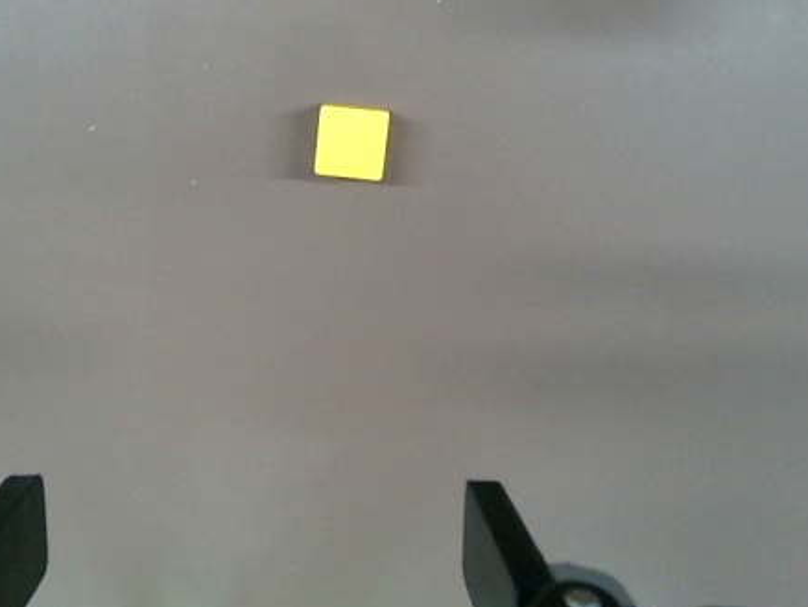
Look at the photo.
Left or right: which way must the jaws travel to line up with the yellow block at pixel (351,133)?
Right.
What's the approach distance from the fingertips to the yellow block at pixel (351,133), in mm? Roughly is fine.
356 mm.
up or down, tool frame, gripper line to the yellow block at pixel (351,133), how far
[mm] Roughly is fine.
Up 94 mm.
